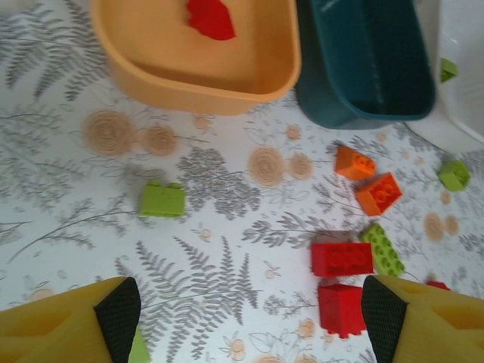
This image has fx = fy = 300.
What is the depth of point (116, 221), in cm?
23.1
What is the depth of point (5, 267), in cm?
19.6
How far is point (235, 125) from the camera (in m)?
0.29
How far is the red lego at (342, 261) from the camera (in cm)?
29.1
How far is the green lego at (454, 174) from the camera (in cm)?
39.4
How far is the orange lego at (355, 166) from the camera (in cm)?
32.2
